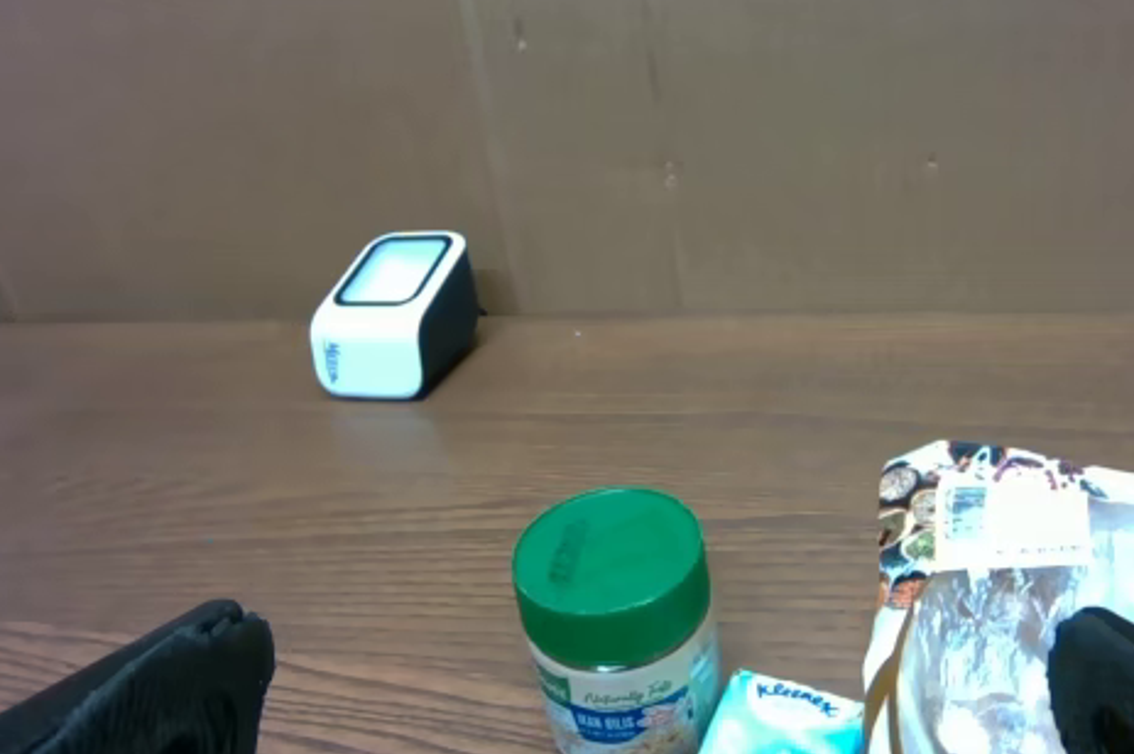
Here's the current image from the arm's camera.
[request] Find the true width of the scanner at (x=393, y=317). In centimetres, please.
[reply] Around 12.3cm
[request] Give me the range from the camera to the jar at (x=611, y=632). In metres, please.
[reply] Around 0.246m
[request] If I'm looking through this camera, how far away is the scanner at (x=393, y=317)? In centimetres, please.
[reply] Around 55.3cm
